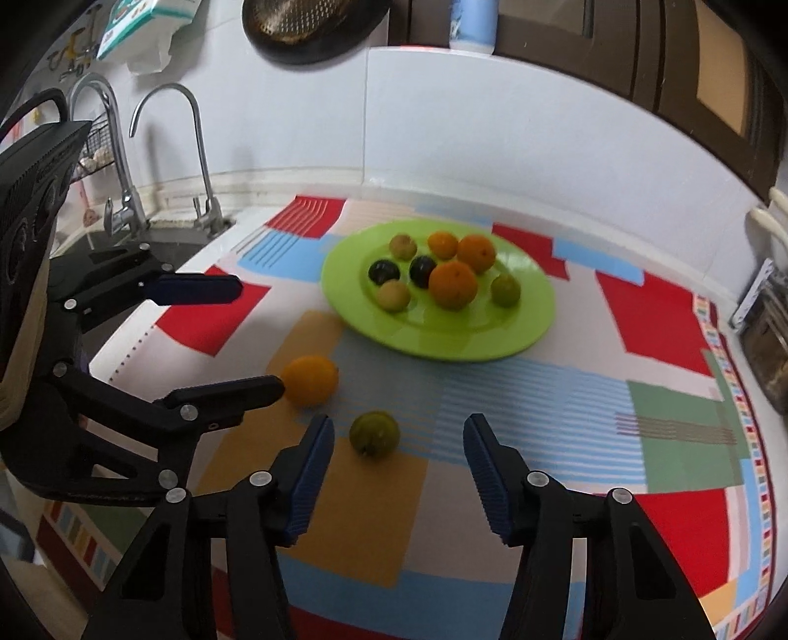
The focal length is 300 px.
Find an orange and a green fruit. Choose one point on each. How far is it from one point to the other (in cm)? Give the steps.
Orange: at (310, 378), depth ~ 17.1 cm
Green fruit: at (373, 434), depth ~ 15.5 cm
Difference across the image ~ 4.7 cm
Depth difference = 17.1 - 15.5 = 1.6 cm
Distance = sqrt(difference across the image**2 + depth difference**2) = sqrt(4.7**2 + 1.6**2) = 5.0 cm
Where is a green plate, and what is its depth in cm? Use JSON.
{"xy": [480, 332], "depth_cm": 23.1}
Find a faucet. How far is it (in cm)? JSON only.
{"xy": [212, 221], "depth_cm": 37.0}
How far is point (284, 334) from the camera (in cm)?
23.0
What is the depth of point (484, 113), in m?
0.28
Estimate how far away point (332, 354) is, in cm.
21.9
